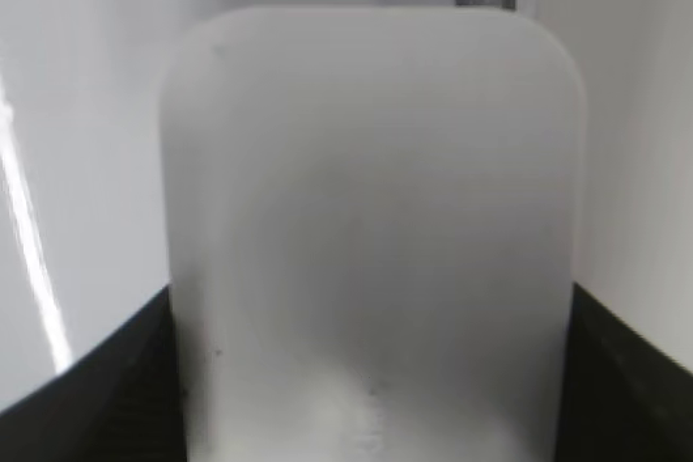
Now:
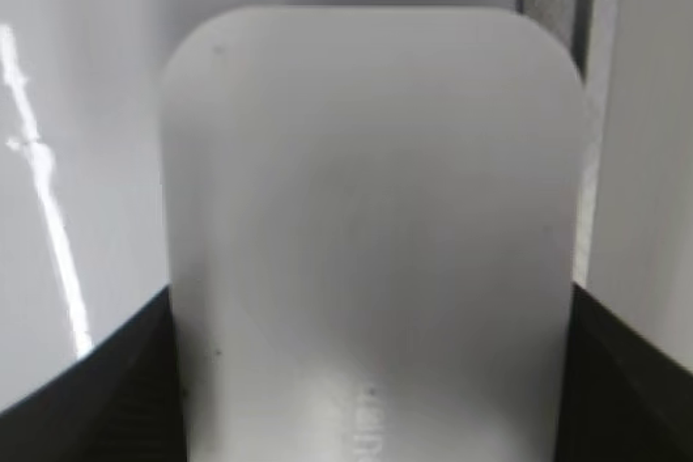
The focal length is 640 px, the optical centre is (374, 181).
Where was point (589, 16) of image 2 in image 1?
out of view
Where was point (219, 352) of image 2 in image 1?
moved
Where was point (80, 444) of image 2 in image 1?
on the gripper
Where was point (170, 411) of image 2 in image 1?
on the gripper
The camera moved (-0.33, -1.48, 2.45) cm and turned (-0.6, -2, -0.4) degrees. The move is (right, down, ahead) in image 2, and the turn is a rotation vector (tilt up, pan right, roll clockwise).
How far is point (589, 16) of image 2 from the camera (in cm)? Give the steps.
Match in image 1: out of view, so can't triangulate
Estimated depth ≈ 12.9 cm
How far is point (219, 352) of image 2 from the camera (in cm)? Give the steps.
Match in image 1: it moved, so can't triangulate
Estimated depth ≈ 9.9 cm
